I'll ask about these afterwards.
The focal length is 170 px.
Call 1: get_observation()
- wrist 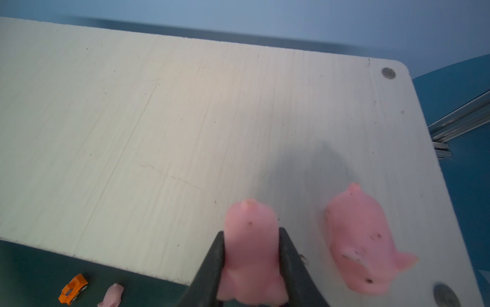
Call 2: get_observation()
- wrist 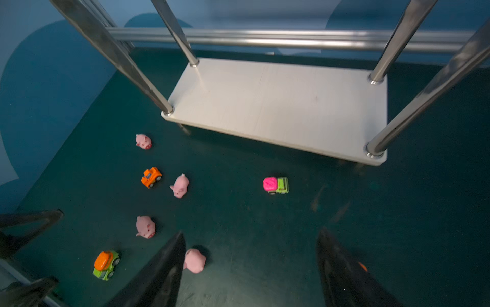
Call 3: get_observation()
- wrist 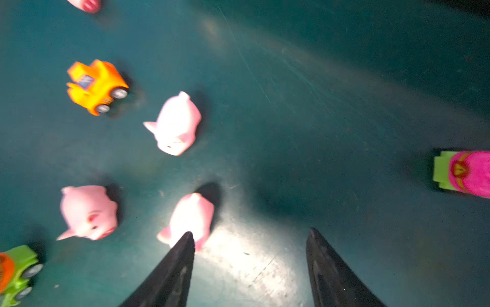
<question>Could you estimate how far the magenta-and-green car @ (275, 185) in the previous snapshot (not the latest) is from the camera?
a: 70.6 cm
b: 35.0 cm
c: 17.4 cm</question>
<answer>b</answer>
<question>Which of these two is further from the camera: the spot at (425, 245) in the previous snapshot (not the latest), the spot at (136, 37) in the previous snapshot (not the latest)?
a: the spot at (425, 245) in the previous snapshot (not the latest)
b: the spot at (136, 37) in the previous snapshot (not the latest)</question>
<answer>b</answer>
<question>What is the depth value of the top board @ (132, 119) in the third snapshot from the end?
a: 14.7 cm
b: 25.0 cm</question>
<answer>a</answer>
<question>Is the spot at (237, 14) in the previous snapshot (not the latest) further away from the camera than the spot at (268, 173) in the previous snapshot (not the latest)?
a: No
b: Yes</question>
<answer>b</answer>
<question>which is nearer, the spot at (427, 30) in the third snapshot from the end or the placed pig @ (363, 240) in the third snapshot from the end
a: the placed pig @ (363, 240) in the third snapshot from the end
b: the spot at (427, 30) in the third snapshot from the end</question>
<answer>a</answer>
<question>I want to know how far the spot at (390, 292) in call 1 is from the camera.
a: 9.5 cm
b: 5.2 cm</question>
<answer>a</answer>
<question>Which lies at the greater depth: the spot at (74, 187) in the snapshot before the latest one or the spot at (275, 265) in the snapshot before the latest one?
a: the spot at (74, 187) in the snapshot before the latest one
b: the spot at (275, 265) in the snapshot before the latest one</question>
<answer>a</answer>
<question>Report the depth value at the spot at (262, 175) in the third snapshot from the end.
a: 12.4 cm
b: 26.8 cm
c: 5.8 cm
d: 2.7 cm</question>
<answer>a</answer>
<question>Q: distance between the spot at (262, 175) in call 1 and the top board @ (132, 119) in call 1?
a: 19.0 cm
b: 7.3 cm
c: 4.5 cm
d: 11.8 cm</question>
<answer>d</answer>
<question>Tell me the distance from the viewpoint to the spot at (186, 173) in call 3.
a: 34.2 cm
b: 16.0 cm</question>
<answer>b</answer>
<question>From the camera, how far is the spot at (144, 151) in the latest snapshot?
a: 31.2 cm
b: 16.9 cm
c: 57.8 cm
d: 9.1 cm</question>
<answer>b</answer>
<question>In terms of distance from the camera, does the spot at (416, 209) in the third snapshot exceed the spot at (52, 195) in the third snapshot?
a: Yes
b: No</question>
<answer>b</answer>
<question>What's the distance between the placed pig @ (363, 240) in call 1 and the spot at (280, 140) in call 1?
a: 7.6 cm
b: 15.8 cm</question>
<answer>a</answer>
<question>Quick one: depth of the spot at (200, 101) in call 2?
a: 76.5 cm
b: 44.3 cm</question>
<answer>b</answer>
